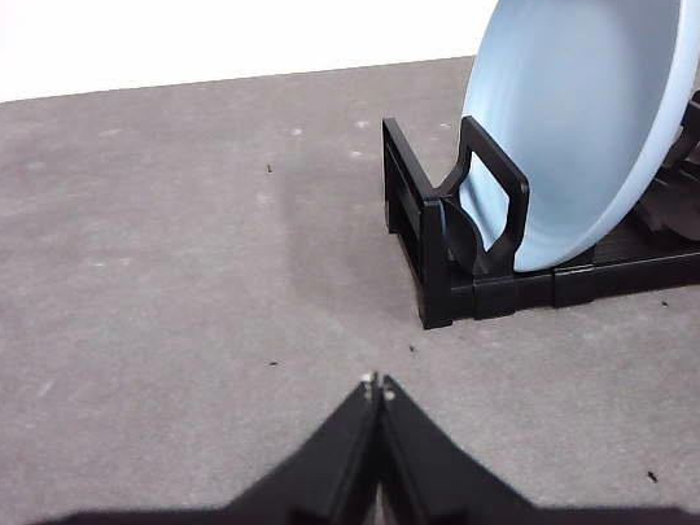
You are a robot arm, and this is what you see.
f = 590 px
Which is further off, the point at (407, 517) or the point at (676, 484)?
The point at (676, 484).
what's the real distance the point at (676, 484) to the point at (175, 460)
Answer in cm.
About 21 centimeters.
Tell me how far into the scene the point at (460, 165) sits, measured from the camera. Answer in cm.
About 40 centimeters.
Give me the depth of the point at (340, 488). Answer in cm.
About 8 centimeters.
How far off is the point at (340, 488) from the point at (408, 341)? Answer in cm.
About 24 centimeters.
